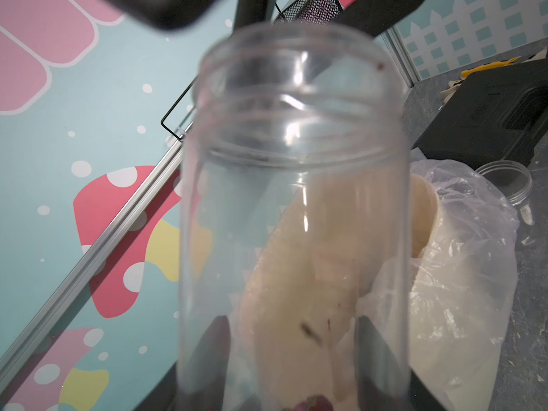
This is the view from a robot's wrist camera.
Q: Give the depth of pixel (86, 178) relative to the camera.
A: 43.7 cm.
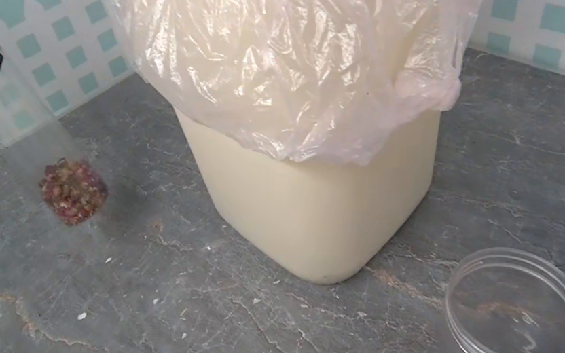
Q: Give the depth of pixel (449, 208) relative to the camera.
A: 44.7 cm.
